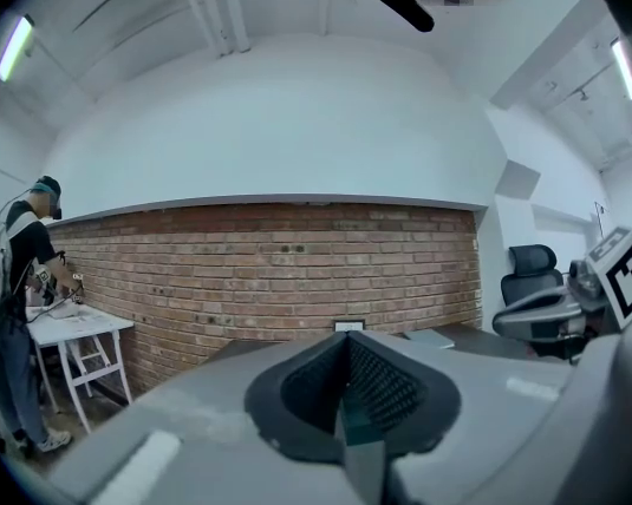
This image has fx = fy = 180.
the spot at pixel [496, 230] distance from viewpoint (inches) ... 26
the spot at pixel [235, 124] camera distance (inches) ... 31
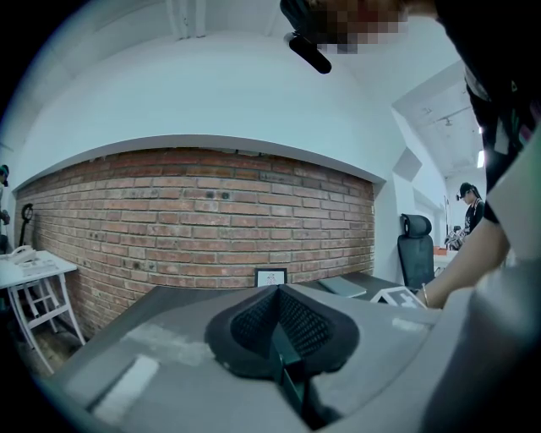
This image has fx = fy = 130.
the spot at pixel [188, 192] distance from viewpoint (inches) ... 20
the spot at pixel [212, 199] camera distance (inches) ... 21
